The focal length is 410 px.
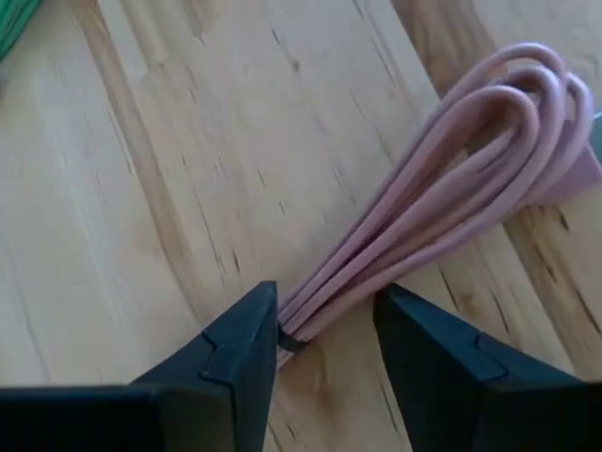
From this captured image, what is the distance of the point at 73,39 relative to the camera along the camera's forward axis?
12.5cm

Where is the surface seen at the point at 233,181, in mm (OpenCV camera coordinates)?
(-18, -12, 108)

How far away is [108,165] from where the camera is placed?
0.402ft

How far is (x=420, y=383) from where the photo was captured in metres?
0.08

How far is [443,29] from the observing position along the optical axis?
0.288 ft

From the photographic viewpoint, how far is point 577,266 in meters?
0.08

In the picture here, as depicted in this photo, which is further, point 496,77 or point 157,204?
point 157,204

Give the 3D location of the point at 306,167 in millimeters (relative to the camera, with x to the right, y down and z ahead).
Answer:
(1, -14, 100)

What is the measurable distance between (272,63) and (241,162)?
2.6 centimetres

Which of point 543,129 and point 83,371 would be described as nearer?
point 543,129

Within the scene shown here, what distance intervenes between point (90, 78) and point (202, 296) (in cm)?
7.6

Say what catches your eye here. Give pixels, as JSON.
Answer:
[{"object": "pink USB cable", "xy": [452, 188]}]

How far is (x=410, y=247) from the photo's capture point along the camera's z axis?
0.09 meters

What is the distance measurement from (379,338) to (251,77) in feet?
0.24

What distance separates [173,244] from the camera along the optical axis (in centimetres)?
11.6

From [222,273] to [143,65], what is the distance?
6.4 cm

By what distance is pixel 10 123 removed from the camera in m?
0.14

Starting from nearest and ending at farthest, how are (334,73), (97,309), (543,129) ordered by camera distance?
(543,129), (334,73), (97,309)
